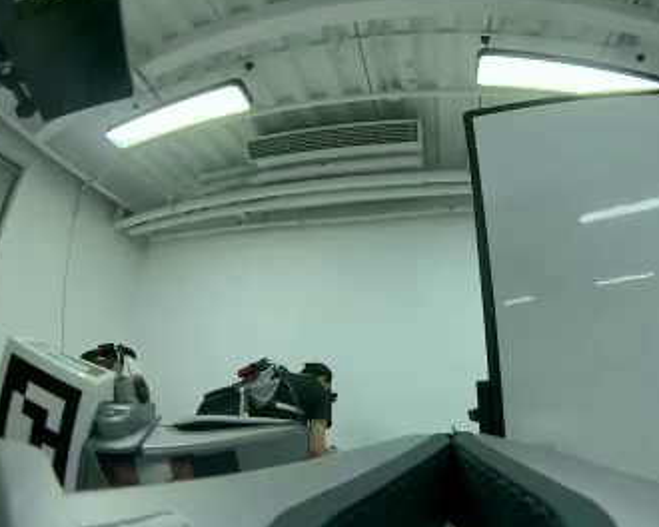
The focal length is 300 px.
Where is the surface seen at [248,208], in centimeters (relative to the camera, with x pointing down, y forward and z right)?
(-51.5, 302.7, -77.7)

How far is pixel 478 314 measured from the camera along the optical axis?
2.349 meters

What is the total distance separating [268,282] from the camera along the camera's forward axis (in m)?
3.210

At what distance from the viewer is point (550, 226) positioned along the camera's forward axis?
42.1cm

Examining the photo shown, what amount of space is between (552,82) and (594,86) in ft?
0.799

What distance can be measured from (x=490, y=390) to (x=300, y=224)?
2937 mm

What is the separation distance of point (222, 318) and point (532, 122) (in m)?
3.287

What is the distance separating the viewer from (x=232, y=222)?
11.558ft

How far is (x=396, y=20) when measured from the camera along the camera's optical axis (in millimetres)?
1451

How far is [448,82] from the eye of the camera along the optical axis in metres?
1.731

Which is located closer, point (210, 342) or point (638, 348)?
point (638, 348)

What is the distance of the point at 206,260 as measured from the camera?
3.580 metres

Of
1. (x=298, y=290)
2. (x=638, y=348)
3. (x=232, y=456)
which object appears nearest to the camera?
(x=232, y=456)

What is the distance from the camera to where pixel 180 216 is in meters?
3.374

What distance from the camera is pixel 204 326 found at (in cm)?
333.8

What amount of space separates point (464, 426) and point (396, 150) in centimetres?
232.4

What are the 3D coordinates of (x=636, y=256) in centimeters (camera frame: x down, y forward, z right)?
(-2.2, 31.6, 48.3)

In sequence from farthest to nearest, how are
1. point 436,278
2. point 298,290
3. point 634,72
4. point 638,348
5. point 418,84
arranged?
point 298,290
point 436,278
point 418,84
point 634,72
point 638,348

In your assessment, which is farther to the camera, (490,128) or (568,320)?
(490,128)

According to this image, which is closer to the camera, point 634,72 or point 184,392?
point 634,72

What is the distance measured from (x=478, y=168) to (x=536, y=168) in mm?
117

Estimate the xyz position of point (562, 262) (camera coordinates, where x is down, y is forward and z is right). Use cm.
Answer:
(-0.8, 39.2, 37.4)

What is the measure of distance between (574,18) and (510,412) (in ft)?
5.852
